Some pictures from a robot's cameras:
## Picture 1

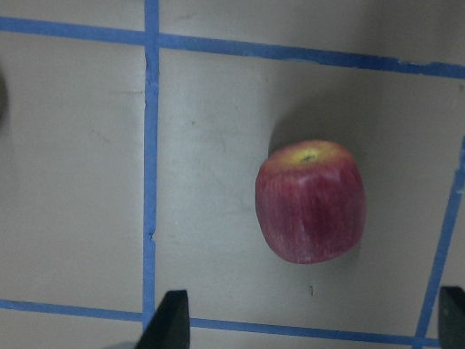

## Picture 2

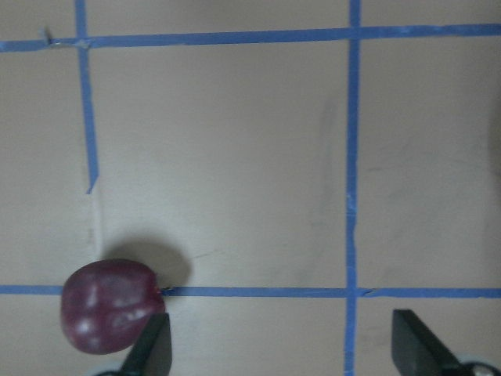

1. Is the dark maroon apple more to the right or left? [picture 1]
right
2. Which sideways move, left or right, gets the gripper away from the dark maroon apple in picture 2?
right
